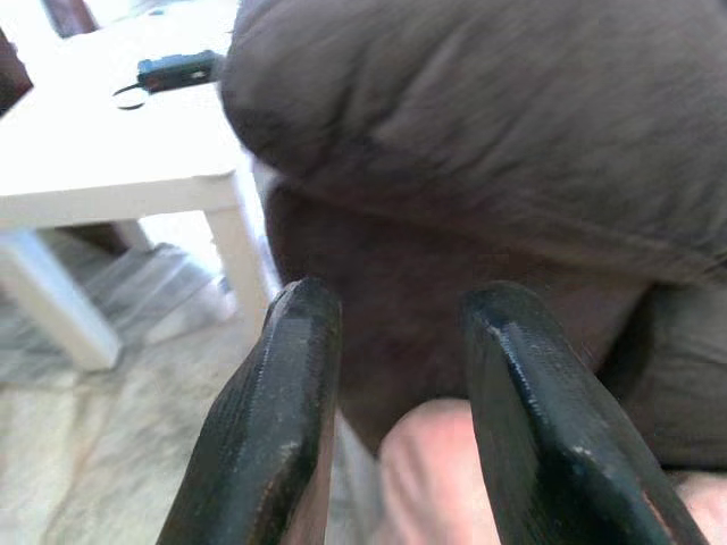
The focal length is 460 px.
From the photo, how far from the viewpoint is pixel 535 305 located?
0.267 ft

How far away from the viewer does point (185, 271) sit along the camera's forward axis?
34.87 inches

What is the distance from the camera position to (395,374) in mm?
340

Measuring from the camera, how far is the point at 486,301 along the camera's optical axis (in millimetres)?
87

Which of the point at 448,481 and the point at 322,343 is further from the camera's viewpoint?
the point at 448,481

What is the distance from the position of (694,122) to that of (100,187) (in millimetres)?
509

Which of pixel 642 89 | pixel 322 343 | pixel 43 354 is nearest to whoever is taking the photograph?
pixel 322 343

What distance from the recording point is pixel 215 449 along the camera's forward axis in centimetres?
5.6

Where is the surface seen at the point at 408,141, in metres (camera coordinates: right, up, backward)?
(0.016, 0.045, -0.164)

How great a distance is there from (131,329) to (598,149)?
830mm

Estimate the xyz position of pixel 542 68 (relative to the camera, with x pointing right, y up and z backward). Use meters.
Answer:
(0.059, 0.066, -0.151)

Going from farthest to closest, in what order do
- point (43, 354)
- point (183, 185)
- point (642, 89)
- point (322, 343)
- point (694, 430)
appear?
point (43, 354), point (183, 185), point (694, 430), point (642, 89), point (322, 343)

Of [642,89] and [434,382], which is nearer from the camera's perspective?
[642,89]

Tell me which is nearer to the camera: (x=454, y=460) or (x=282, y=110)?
(x=282, y=110)

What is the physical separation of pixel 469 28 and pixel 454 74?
0.01 meters

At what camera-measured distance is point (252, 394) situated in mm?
60

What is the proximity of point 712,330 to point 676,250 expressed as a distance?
10.6 cm

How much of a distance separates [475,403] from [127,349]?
2.710 ft

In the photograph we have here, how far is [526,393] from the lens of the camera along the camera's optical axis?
2.42 inches

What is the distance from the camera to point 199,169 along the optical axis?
0.48m

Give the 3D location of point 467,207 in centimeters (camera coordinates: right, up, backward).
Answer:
(4.0, 2.3, -17.5)

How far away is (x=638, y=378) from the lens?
0.28 m

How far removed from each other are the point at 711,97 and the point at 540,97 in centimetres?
6.2
